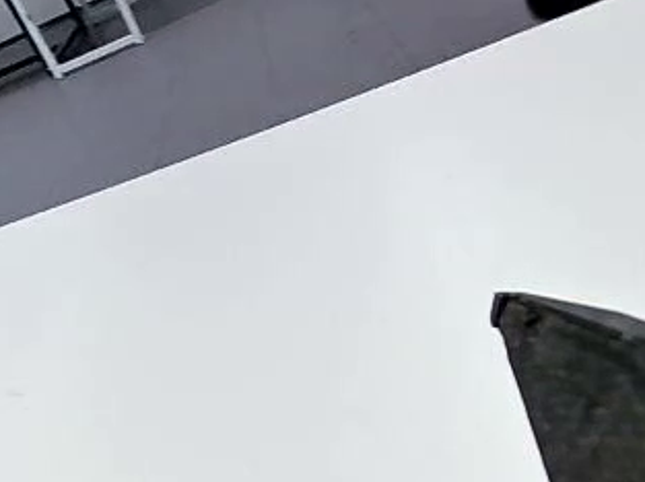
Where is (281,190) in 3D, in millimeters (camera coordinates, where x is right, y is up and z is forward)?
(-24, 29, 361)

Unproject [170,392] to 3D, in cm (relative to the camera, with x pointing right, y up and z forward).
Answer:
(-6.6, -6.6, 26.4)

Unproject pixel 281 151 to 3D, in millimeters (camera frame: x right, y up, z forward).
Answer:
(-27, 57, 394)

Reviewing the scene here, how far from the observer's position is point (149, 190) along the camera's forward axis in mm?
422

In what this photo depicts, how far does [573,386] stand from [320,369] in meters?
0.17

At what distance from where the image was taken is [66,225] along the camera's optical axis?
0.43 meters

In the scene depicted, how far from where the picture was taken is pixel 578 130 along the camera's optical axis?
304mm

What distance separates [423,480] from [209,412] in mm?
93

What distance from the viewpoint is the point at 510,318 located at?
3.92 inches

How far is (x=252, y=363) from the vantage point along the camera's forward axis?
261 mm

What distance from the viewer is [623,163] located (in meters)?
0.28

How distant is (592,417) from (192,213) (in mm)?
322

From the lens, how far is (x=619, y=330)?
76 mm

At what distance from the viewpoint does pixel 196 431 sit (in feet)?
0.79

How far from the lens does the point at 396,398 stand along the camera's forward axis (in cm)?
22.2

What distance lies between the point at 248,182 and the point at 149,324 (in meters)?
0.12
